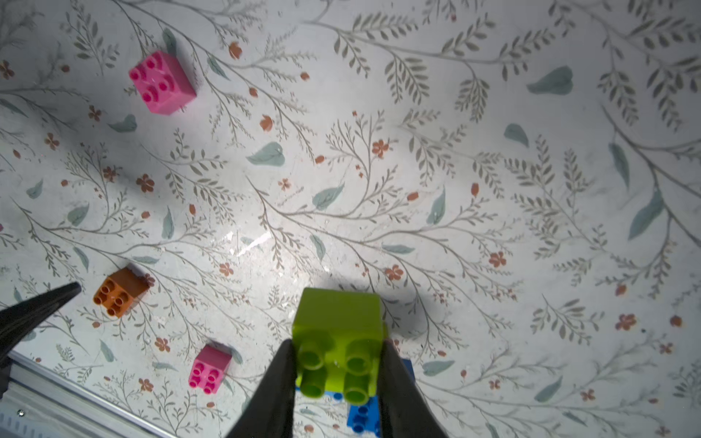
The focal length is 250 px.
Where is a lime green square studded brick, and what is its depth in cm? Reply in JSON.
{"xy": [339, 329], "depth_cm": 8.3}
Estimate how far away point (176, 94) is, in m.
0.189
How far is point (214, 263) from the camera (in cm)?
24.3
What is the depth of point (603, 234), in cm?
20.5
